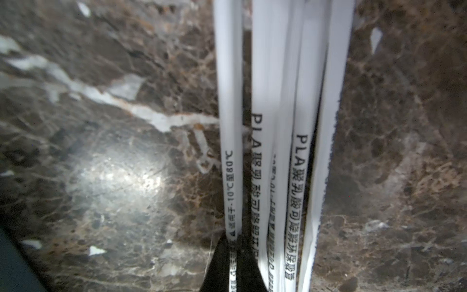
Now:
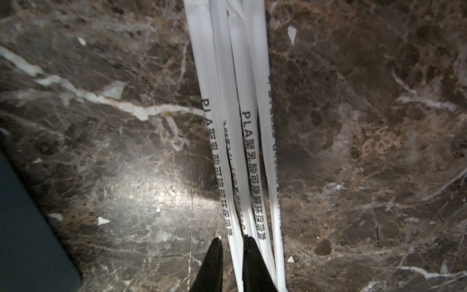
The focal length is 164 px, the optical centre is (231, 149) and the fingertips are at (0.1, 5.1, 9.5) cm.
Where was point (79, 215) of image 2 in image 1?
[64, 244]
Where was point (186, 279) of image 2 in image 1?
out of view
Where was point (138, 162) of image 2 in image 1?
[150, 184]
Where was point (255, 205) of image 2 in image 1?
[290, 243]
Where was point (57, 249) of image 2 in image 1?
[33, 281]
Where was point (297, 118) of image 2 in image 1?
[356, 145]
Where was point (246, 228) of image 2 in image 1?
[275, 268]
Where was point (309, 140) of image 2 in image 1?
[363, 172]
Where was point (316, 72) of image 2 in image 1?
[391, 92]
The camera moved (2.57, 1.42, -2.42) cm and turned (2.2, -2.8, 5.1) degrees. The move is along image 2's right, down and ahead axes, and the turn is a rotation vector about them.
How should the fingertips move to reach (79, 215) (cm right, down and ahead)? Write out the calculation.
Match in image 1: (64, 244)
Lens distortion: small
With the camera's turn undone = (64, 244) rotated by (-2.2, 2.8, -5.1) degrees = (85, 262)
Shift in y = 262 - 215 = 47 px
Pixels from centre = 262 - 149 = 113 px
Depth = (focal length * move down - pixels from centre * move ahead) / shift = (164 * 1.42 - 113 * (-2.42)) / 47 = (232.88 - (-273.46)) / 47 = 506.34 / 47 = 10.8 cm
Right of the camera ≈ -10.0 cm
Down from the camera ≈ 4.1 cm
From the fingertips = (right, down, depth) - fingertips = (-10.0, 4.1, 10.8) - (0.1, 5.1, 9.5) = (-10.1, -1.0, 1.3) cm
Between the fingers? no
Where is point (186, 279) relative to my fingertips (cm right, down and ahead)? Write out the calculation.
Match in image 1: out of view, so can't triangulate
Depth by eye ≈ 13.6 cm
Right of the camera ≈ -3.7 cm
Down from the camera ≈ 10.0 cm
From the fingertips = (right, down, depth) - fingertips = (-3.7, 10.0, 13.6) - (0.1, 5.1, 9.5) = (-3.8, 4.9, 4.1) cm
Between the fingers? no
